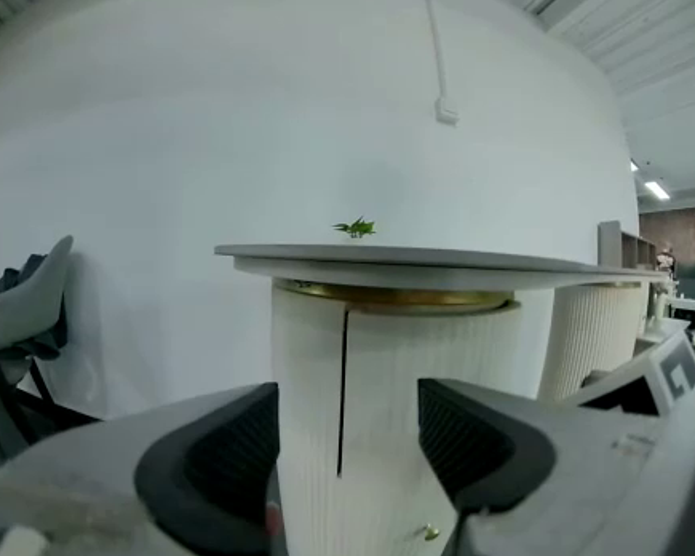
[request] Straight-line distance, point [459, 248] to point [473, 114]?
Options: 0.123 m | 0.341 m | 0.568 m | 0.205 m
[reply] 0.568 m
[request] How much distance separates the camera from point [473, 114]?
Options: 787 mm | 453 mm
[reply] 787 mm
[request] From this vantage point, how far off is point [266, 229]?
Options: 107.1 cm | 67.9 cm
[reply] 67.9 cm
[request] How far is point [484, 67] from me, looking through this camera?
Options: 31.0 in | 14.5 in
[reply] 31.0 in
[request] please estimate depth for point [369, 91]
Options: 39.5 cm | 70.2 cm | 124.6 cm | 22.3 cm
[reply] 70.2 cm
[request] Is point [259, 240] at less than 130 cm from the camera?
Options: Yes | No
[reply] Yes
